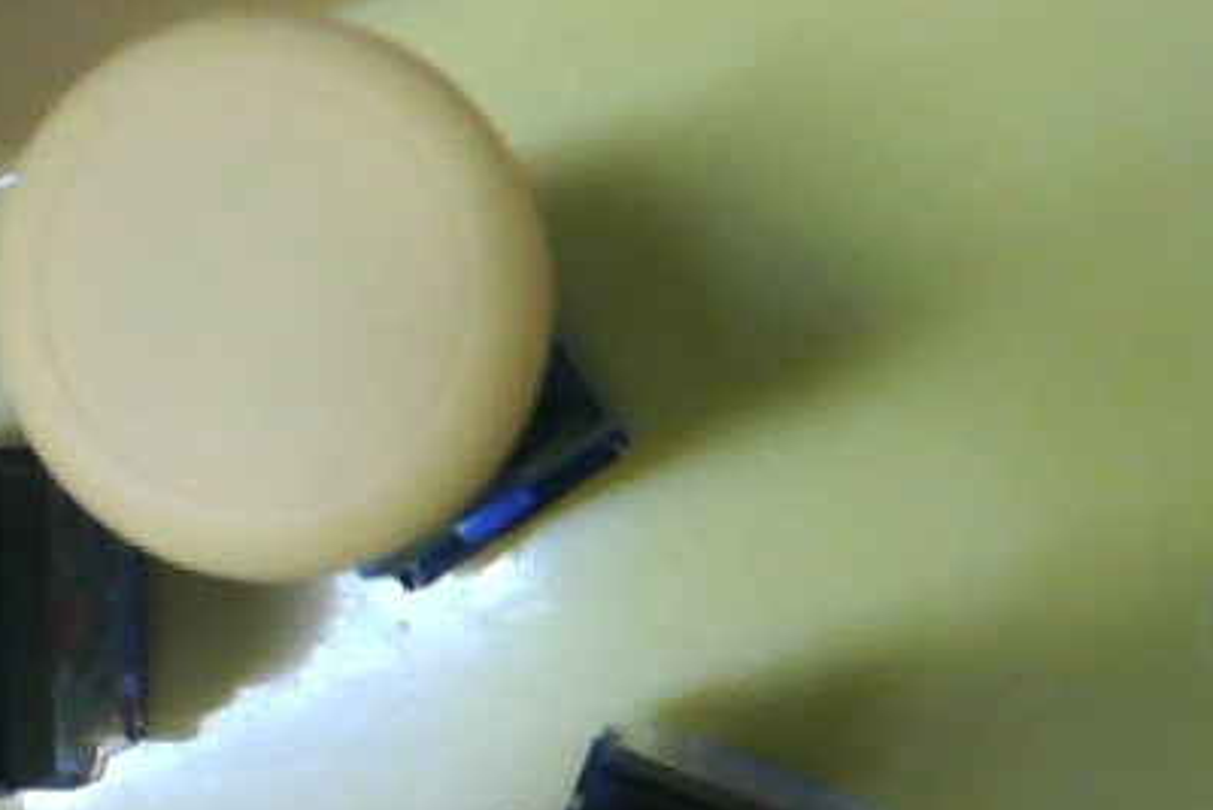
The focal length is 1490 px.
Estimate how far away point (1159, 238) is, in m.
0.175
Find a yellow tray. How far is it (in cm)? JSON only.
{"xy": [1093, 298], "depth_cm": 17.6}
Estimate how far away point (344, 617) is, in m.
0.181
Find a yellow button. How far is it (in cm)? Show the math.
Pixel: (277, 274)
Edge pixels: (275, 19), (275, 577)
Size in the image = 577 - 19 = 558 px
True size ≈ 3.9 cm
Depth = focal length * true size / size in the image = 1490 * 3.9 / 558 = 10.4 cm
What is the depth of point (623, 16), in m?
0.177
